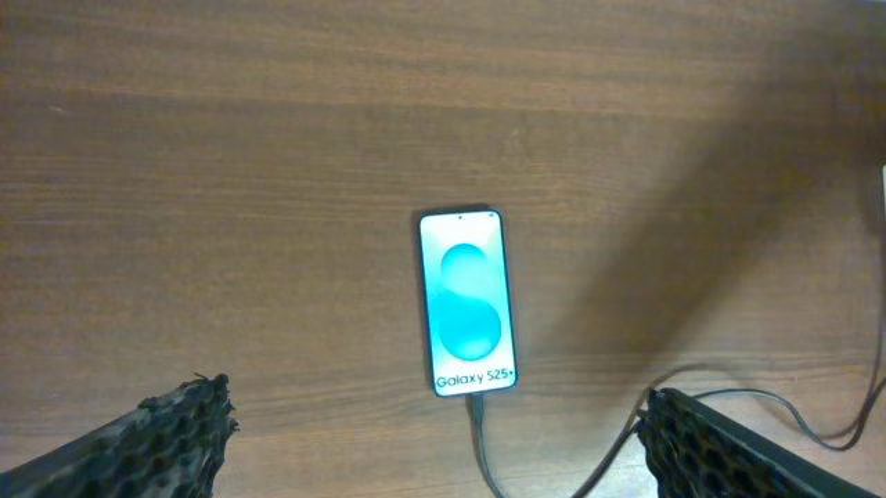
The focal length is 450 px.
**Question:** I want to know how far the smartphone is from the camera. In cm, please. Roughly is fine. Answer in a sentence.
**Answer:** The camera's distance to the smartphone comes out to 40 centimetres.

**Question:** What width must the gripper clear to close on the smartphone (cm)? Roughly is fine. Answer in a sentence.
**Answer:** The real width of the smartphone is roughly 7 centimetres.

**Question:** real length of the smartphone (cm)? Roughly is fine. Answer in a sentence.
**Answer:** The longest side of the smartphone is approximately 16 centimetres.

